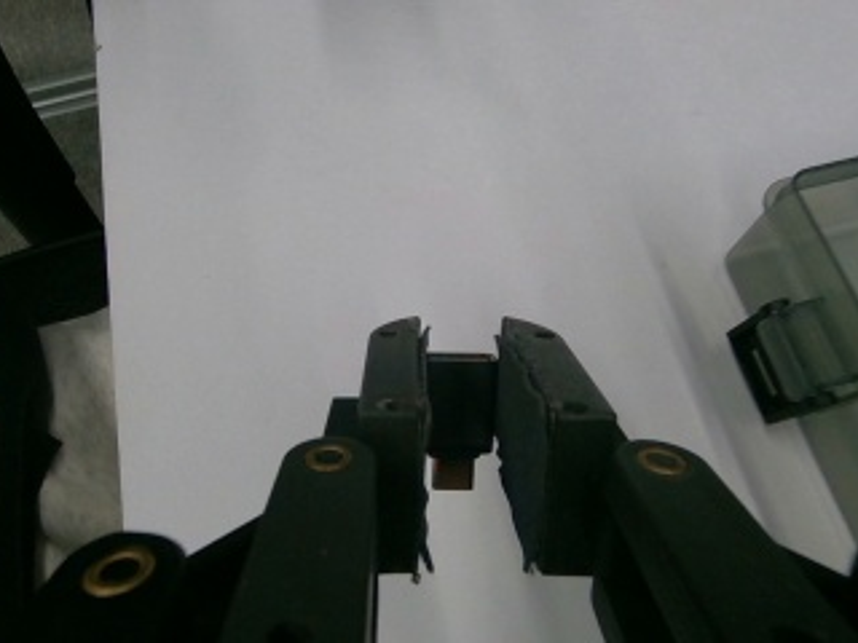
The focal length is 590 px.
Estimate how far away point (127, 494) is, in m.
0.167
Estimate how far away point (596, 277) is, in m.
0.178
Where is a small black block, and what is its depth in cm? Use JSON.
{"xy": [459, 403], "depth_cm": 9.1}
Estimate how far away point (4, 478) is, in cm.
21.4
